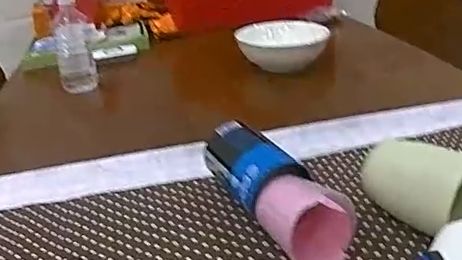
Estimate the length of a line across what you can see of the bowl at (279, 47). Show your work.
Actual size ≈ 14.7 cm
Edge pixels: (239, 46), (325, 46)
Size in pixels = 325 − 239 = 86 px
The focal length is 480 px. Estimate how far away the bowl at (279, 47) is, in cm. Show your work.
Depth = focal length × actual size / size in pixels = 480 × 14.7 / 86 = 82.0 cm
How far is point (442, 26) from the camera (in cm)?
102.8
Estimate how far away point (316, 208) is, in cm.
42.1
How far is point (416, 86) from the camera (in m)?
0.736
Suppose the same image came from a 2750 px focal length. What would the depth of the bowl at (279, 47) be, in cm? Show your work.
Depth = focal length × actual size / size in pixels = 2750 × 14.7 / 86 = 470.1 cm
